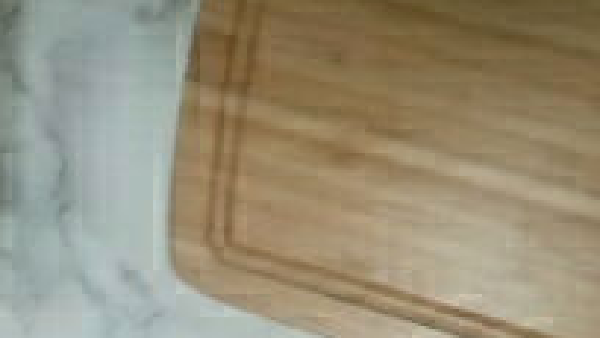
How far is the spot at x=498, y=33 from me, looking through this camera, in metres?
0.327 metres
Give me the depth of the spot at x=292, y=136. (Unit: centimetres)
33.5 centimetres
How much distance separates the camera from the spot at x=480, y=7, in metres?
0.328 metres
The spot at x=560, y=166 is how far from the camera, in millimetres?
323 millimetres
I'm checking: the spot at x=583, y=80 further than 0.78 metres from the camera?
no
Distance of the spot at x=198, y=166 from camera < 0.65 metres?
yes
